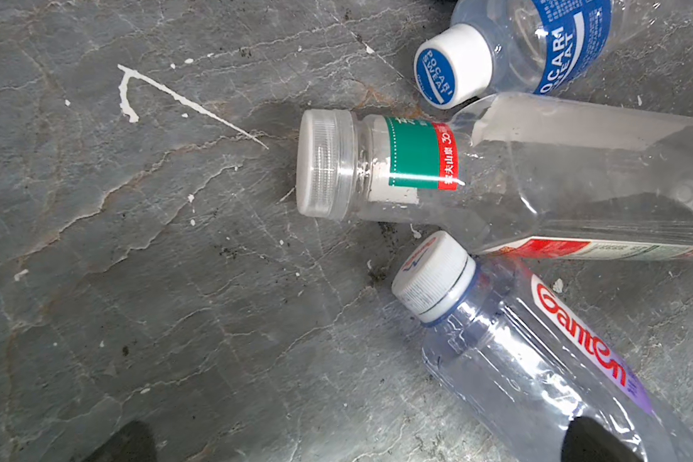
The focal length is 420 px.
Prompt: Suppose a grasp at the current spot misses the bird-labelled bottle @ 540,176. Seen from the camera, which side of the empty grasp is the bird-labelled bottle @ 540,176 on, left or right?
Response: right

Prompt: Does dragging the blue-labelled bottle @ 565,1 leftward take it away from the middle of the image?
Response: no

